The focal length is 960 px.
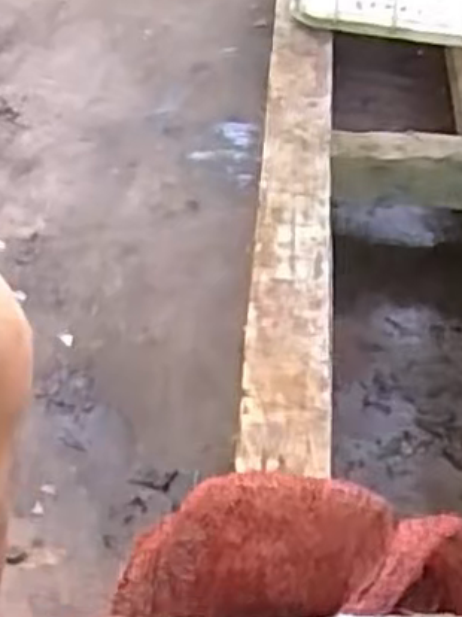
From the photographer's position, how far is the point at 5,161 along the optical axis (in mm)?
1139

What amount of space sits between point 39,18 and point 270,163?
23.39 inches

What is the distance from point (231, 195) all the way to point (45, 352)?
0.295m

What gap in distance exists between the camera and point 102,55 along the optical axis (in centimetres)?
126.7

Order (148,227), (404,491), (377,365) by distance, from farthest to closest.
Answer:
(148,227), (377,365), (404,491)

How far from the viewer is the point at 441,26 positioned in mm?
1098

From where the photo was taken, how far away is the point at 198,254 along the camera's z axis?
3.476 ft

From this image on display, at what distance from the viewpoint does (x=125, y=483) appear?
33.83 inches

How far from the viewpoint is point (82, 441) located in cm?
90.4

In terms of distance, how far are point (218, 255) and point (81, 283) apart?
0.152 m

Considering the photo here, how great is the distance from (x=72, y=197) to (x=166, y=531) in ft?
1.741

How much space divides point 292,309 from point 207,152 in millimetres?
422

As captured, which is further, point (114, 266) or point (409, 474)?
point (114, 266)

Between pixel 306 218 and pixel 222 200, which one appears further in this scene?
pixel 222 200

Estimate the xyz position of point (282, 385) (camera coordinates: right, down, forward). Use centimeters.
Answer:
(4.0, 5.9, 76.6)

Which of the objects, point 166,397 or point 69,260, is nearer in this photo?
point 166,397

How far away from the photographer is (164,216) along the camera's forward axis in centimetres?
110.2

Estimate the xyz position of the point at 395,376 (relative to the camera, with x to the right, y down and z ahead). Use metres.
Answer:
(0.162, 0.066, 0.961)

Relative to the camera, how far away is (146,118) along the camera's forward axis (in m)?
1.223

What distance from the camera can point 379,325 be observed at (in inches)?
39.35

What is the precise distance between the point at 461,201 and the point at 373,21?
0.253 metres

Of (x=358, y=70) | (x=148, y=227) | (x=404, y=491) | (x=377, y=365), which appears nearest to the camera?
(x=404, y=491)

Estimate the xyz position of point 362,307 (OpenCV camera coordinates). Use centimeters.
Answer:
(13.8, -0.1, 101.5)
